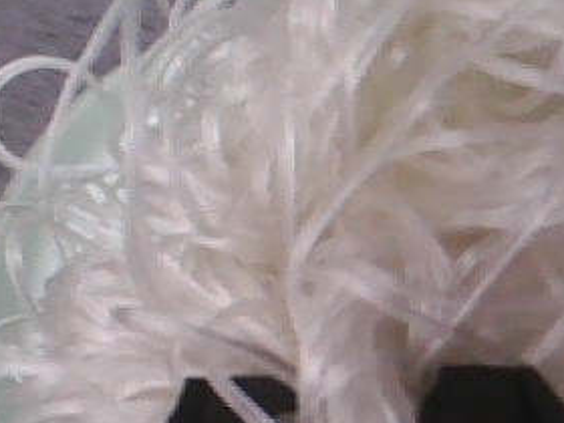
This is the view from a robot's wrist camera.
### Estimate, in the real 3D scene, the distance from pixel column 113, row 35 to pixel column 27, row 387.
20.5 centimeters

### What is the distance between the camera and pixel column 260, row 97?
13.7 centimeters

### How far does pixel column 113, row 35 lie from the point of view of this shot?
35.6 centimeters

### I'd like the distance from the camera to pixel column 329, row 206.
12.5 centimeters

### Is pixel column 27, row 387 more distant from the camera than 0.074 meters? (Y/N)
Y

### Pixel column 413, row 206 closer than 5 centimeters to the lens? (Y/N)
N

